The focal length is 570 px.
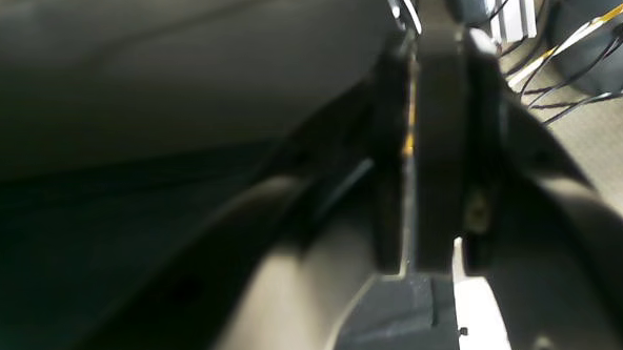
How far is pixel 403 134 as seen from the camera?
0.095 m

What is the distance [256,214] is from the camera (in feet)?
0.255

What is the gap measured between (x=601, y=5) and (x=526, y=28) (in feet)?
0.379

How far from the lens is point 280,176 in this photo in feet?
0.281

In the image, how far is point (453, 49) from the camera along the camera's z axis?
101 millimetres

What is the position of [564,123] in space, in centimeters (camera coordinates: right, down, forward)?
(38.2, -7.5, 81.0)

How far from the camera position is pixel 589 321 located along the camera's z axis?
0.063m

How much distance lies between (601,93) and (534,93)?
103 millimetres

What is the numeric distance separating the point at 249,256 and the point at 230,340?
1.1 cm

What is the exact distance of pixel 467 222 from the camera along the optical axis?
97 millimetres

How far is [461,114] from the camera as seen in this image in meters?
0.092

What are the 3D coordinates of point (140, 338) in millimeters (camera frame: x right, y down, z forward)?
(-16, 16, 63)

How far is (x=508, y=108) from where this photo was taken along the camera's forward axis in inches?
3.59

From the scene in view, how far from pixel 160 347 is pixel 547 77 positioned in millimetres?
820

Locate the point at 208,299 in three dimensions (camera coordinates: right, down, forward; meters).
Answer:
(-0.010, 0.013, 0.066)

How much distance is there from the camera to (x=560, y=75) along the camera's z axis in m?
0.779
